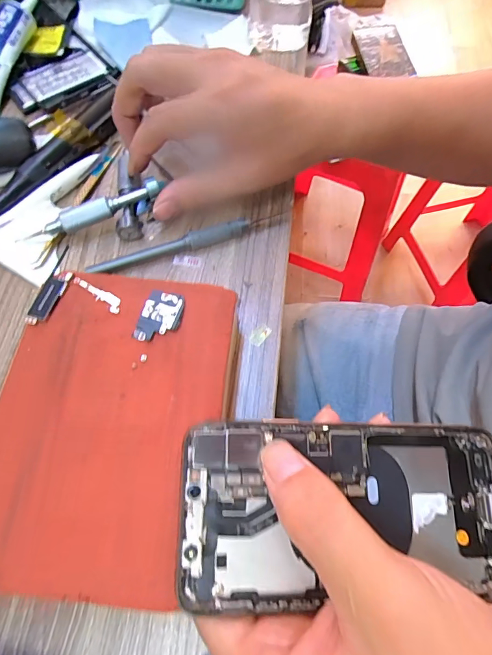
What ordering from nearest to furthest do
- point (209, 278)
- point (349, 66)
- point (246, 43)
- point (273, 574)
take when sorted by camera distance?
point (273, 574), point (209, 278), point (246, 43), point (349, 66)

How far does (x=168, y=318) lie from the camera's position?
225 mm

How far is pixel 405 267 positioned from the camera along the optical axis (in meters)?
1.128

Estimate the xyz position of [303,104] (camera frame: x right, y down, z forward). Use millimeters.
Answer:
(37, -145, 265)

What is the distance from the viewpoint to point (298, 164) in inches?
11.08

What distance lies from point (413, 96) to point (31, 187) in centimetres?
29.6

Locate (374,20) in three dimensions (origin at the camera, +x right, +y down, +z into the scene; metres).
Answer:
(0.520, -1.248, 1.652)

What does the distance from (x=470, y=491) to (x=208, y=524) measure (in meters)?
0.118

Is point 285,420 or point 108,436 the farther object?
point 108,436

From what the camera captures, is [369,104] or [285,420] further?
[369,104]

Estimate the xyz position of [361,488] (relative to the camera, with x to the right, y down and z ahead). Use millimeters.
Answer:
(49, 68, 173)

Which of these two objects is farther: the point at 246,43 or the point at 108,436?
the point at 246,43

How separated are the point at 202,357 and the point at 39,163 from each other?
0.710 ft

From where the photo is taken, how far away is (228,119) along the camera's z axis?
251mm

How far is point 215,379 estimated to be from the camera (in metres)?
0.216

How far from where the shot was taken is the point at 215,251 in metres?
0.298

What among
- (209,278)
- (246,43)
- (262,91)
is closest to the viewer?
(262,91)

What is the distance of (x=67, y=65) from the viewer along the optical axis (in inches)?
15.00

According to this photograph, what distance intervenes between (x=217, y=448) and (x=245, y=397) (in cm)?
8.8

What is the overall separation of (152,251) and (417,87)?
0.778ft

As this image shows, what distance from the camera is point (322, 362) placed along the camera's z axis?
1.389ft

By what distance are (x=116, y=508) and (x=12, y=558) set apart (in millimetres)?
47

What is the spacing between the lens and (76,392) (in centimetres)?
21.1
